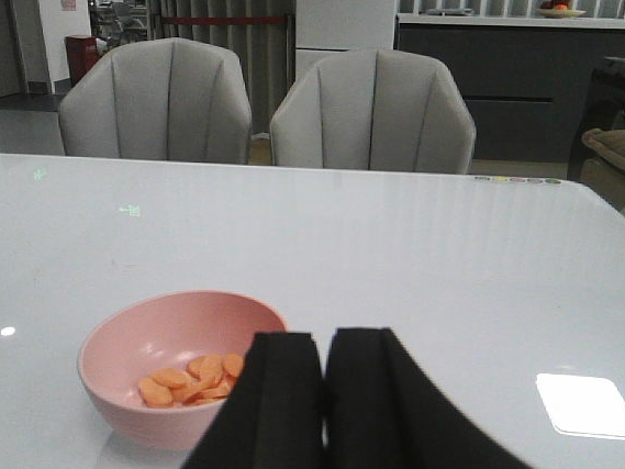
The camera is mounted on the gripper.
* **the spot at (186, 85) camera depth (inches):** 54.8
* **the spot at (124, 439) camera range (inches):** 14.2
* **estimated 3D distance, the spot at (175, 196) to the spot at (334, 159) (inches):** 25.1
* **estimated depth of the spot at (175, 196) (inches):** 30.8
* **depth of the spot at (71, 309) (inches):** 19.8
* **the spot at (207, 460) vs the spot at (334, 159) closest:** spot at (207, 460)
